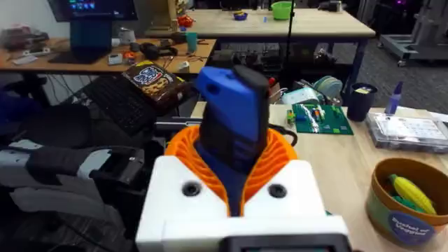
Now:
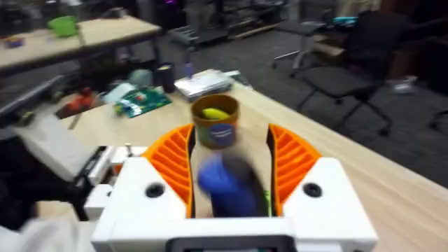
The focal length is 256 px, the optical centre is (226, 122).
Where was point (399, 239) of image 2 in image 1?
hidden
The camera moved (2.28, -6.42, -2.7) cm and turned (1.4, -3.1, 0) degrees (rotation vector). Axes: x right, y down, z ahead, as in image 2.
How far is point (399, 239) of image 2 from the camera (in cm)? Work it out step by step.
In image 1: hidden, so can't triangulate
Depth by eye ~ 53.0 cm
